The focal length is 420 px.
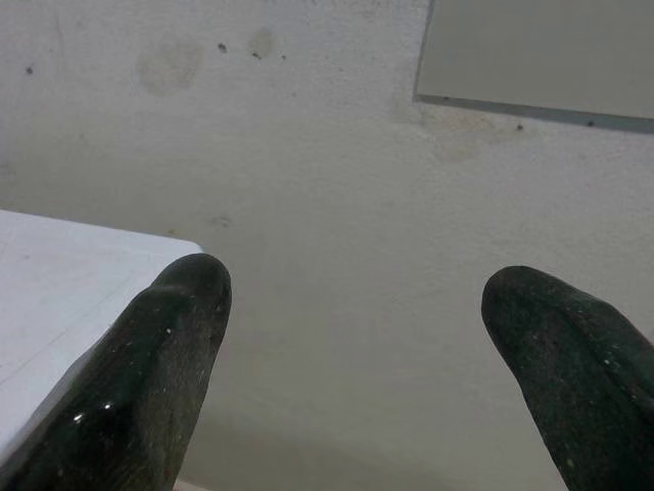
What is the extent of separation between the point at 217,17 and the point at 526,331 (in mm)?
419

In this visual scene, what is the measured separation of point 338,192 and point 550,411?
1.252 ft

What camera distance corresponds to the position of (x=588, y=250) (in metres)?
0.406

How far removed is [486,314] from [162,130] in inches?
18.01

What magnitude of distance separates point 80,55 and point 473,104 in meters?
0.420

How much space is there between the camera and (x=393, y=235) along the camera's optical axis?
453mm

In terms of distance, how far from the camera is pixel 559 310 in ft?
0.249

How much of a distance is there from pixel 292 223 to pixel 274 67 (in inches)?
6.58

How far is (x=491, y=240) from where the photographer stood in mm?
427

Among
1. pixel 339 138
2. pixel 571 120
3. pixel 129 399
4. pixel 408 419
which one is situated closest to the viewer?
pixel 129 399

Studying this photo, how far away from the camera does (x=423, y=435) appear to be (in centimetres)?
58.3

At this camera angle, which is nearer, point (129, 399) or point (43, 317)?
point (129, 399)

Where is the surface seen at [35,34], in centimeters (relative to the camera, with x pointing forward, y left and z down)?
(45.6, 32.7, -23.1)

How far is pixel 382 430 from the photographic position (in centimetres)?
59.9

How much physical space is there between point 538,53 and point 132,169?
0.449 meters

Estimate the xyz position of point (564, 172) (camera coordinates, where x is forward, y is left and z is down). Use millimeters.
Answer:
(378, -212, -66)

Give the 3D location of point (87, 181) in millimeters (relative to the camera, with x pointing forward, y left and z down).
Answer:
(533, 315, -81)

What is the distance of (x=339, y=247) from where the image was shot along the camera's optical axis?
0.477 metres

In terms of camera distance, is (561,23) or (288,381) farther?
(288,381)

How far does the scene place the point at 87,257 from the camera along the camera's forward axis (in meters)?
0.379

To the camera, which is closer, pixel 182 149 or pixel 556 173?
pixel 556 173

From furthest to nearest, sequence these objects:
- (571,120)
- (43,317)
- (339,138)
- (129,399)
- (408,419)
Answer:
(408,419)
(339,138)
(571,120)
(43,317)
(129,399)

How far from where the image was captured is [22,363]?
0.266 m
